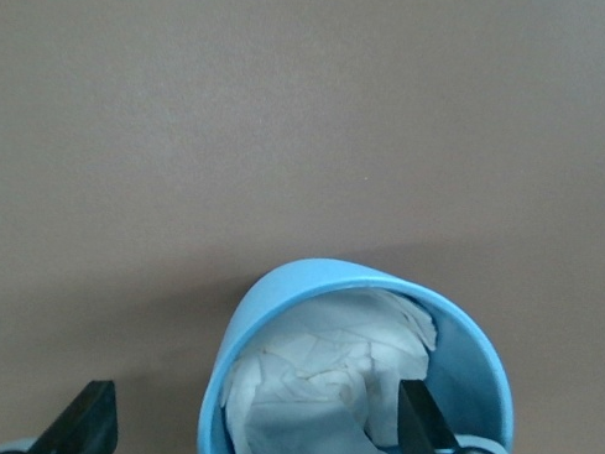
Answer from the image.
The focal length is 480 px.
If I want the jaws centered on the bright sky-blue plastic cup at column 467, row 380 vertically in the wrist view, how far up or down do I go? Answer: 6 mm up
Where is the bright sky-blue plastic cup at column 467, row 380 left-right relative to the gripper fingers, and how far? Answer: 70 mm to the right
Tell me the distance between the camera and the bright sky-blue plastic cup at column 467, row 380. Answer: 159 mm
